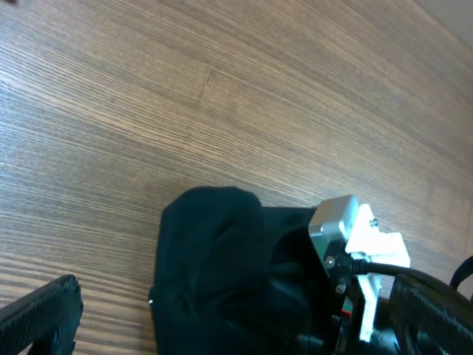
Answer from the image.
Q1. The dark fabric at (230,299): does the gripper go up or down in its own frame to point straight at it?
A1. down

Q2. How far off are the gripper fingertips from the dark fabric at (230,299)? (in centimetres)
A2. 15.9 centimetres

